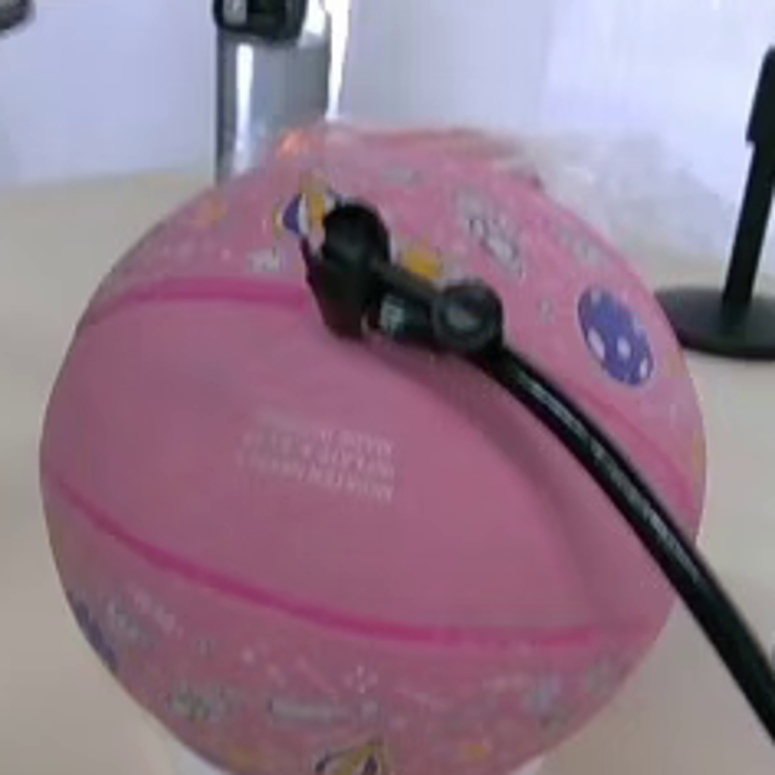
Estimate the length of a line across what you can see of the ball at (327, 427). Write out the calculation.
True span ≈ 15.5 cm
Opposite edges: (142, 242), (604, 704)
Span in the image = √((604 - 142)² + (704 - 242)²) = 653 px
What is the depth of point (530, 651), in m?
0.282
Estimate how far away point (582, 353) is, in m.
0.278
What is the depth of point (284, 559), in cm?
27.4
